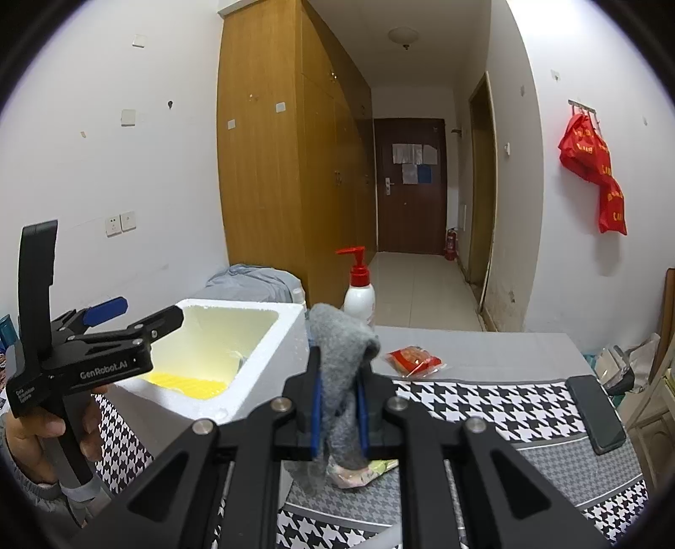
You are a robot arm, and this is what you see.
<question>point (244,325) further than 60 centimeters from cam</question>
<answer>no</answer>
<question>How far from the camera would you say point (521,388) is? A rough figure will do.</question>
<answer>roughly 31 centimeters</answer>
<question>Camera-to-point (164,256) range? A rough figure will do.</question>
<answer>roughly 113 centimeters</answer>
<question>From this vantage point, how far off is point (317,134)? A rough figure will do.</question>
<answer>roughly 145 centimeters</answer>
<question>Which one is deeper in the image, point (282,231) or point (202,490)?</question>
<answer>point (282,231)</answer>
<question>I want to know how far point (124,206) is from point (521,388). A rough figure will do.</question>
<answer>roughly 147 centimeters</answer>
